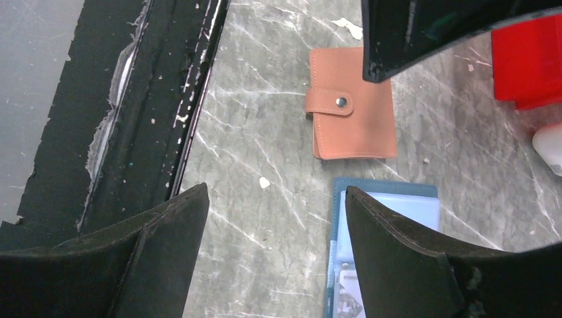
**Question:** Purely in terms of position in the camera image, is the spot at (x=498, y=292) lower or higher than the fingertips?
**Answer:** lower

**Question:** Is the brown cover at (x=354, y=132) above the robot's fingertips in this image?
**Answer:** yes

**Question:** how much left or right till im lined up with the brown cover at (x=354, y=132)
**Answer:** 2.6 inches right

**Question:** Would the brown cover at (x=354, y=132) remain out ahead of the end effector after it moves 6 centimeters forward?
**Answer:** yes

